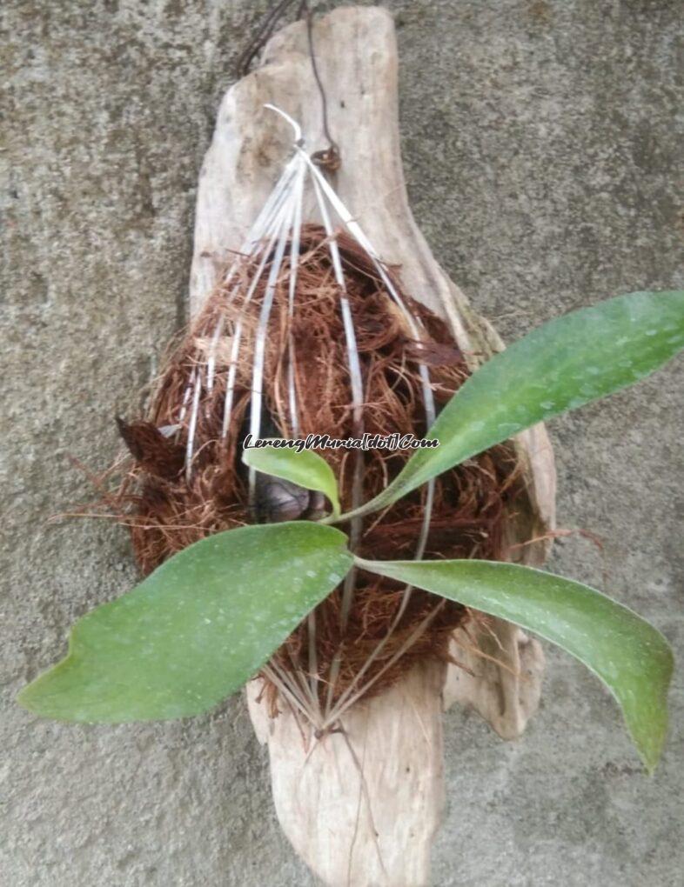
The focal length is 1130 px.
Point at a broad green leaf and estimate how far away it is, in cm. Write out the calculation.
Location: (193, 625)
Opposite edges: (36, 713), (345, 537)
Span in the image = sqrt((345 - 36)**2 + (713 - 537)**2) = 356 px
Actual span ~ 13.8 cm
Depth = focal length * actual span / span in the image = 1130 * 13.8 / 356 = 43.8 cm
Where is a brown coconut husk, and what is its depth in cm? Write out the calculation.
Location: (322, 409)
Opposite edges: (240, 263), (414, 661)
Span in the image = sqrt((414 - 240)**2 + (661 - 263)**2) = 434 px
Actual span ~ 20.1 cm
Depth = focal length * actual span / span in the image = 1130 * 20.1 / 434 = 52.3 cm
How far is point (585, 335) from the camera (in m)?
0.475
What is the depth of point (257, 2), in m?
0.678
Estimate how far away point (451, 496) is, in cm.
52.9
